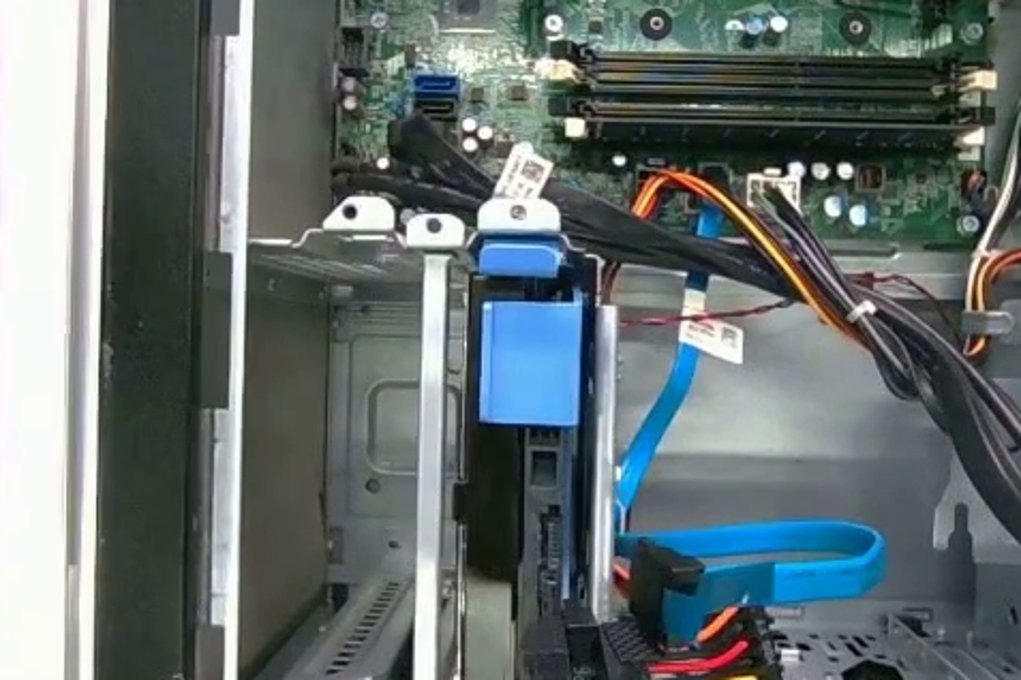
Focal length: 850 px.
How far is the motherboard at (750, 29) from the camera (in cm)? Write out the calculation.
Physical size ≈ 24.2 cm
Edge pixels: (341, 29), (987, 29)
Apparent size = 987 - 341 = 646 px
Depth = focal length · physical size / apparent size = 850 · 24.2 / 646 = 31.8 cm
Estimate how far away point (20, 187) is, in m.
0.348
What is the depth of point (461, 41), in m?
0.323
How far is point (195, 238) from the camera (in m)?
0.168
